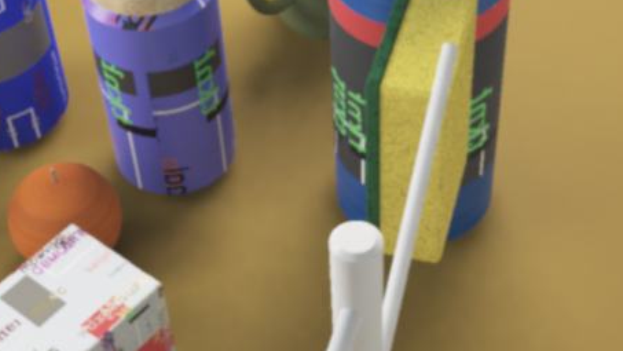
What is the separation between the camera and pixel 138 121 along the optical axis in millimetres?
697

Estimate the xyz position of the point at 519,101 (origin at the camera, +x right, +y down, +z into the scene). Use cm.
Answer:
(12.4, -4.4, 78.4)

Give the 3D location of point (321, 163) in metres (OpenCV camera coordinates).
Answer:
(0.006, -0.007, 0.756)

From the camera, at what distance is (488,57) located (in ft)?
2.061

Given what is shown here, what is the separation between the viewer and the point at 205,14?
26.07 inches

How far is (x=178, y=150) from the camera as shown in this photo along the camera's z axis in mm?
712

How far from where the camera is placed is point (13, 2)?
0.702 metres

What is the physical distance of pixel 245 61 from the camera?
32.25 inches

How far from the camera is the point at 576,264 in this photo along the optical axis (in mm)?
698

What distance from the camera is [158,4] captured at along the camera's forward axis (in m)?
0.641

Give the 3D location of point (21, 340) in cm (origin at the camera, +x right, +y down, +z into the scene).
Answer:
(-13.3, 7.6, 59.1)

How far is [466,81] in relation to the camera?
58.4cm
